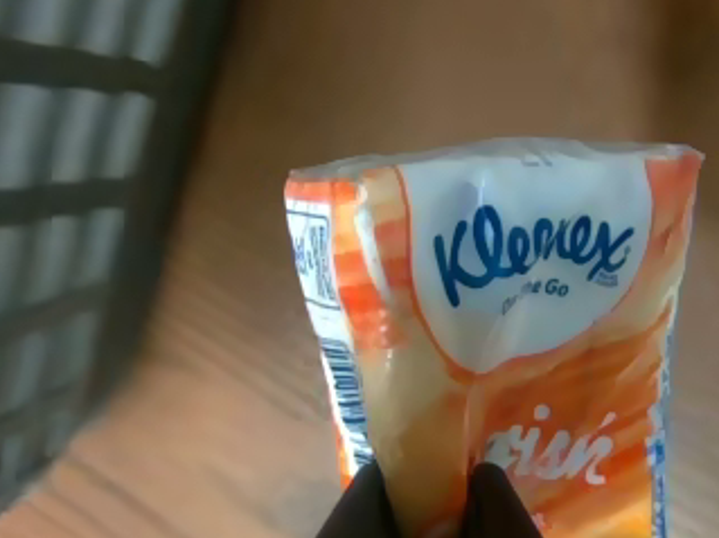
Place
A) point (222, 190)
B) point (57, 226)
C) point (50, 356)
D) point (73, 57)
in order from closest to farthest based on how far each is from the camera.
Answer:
1. point (73, 57)
2. point (57, 226)
3. point (50, 356)
4. point (222, 190)

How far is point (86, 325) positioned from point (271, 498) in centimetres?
9.6

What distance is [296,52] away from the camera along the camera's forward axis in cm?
25.8

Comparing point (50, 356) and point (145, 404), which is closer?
point (50, 356)

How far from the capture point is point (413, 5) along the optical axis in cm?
24.0

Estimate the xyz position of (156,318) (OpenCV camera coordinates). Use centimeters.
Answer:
(-7.9, 1.9, 29.5)

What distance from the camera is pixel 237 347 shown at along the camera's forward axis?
28.2cm

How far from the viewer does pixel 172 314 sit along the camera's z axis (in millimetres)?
292

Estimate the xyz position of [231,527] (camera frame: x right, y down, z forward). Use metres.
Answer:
(-0.050, 0.102, 0.294)

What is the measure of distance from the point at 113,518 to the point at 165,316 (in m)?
0.093

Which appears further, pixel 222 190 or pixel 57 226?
pixel 222 190

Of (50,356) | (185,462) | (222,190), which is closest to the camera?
(50,356)

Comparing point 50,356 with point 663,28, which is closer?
point 663,28

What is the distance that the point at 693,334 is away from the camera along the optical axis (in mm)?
220

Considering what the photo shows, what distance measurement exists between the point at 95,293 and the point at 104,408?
8.3 centimetres

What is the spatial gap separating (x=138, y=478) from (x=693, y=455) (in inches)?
8.42

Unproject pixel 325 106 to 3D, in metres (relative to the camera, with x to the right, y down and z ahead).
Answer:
(-0.011, -0.057, 0.256)

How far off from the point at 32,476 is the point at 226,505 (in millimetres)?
72

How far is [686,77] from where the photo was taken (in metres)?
0.211

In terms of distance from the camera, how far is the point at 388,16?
24.4 centimetres

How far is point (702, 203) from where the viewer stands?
0.214 metres

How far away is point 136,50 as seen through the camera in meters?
0.211

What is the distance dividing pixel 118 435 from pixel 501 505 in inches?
10.25
